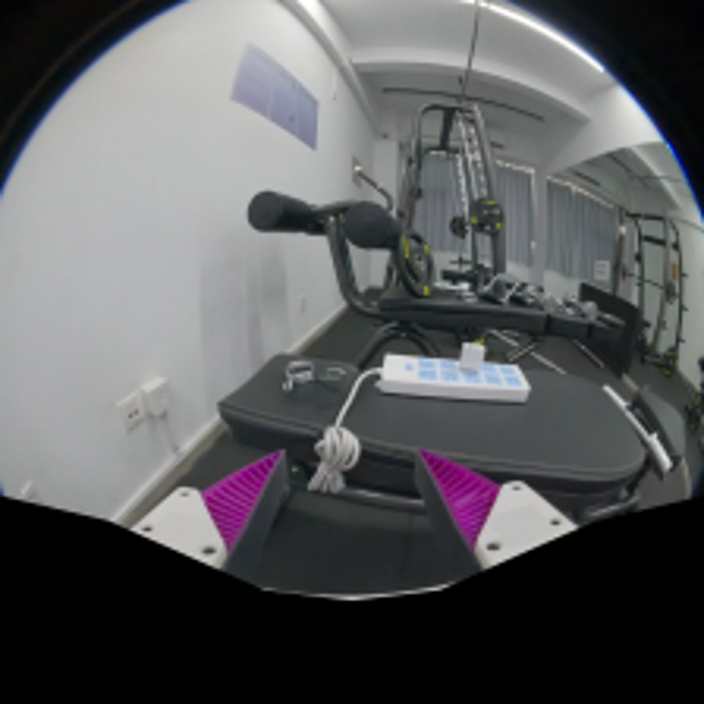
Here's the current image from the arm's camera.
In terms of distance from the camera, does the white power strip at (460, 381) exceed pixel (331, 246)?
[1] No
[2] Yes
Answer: [1] No
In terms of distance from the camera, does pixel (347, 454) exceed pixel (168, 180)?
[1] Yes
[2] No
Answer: [2] No
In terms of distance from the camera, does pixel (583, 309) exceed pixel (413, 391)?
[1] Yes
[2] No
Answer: [1] Yes
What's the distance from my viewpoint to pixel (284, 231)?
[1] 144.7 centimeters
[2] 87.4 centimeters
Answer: [2] 87.4 centimeters
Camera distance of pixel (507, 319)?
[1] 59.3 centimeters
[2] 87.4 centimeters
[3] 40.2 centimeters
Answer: [2] 87.4 centimeters
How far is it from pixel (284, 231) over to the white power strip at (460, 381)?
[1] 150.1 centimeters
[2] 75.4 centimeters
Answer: [2] 75.4 centimeters
